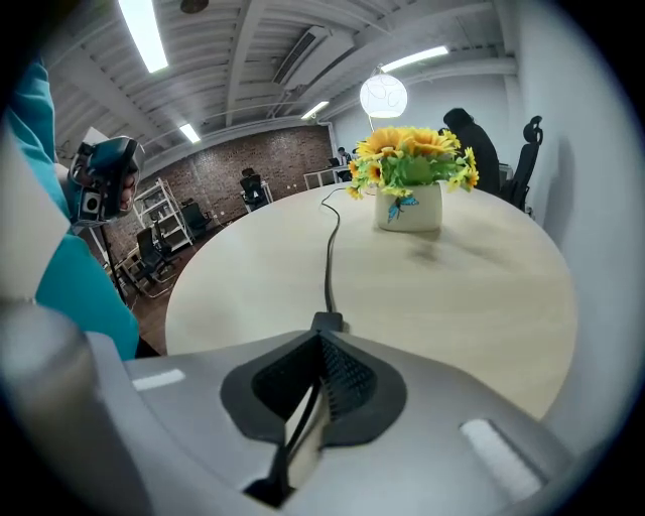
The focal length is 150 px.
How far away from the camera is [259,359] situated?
6.4cm

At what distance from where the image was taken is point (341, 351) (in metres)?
0.08

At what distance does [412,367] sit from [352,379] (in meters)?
0.03

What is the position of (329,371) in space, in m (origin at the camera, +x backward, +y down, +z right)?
(-0.087, 0.086, 0.005)

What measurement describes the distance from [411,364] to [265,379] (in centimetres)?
7.1

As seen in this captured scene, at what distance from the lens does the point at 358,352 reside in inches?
2.89

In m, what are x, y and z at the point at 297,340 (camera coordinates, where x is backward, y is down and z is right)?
(-0.091, 0.063, -0.015)

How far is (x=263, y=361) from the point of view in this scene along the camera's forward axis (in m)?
0.06

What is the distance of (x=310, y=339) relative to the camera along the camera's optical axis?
0.10 meters

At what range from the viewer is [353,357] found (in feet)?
0.23

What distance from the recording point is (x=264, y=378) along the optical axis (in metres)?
0.06

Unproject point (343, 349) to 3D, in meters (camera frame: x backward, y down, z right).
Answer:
(-0.078, 0.060, 0.013)

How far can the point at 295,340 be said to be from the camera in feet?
0.30

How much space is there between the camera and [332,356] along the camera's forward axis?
8.6 centimetres
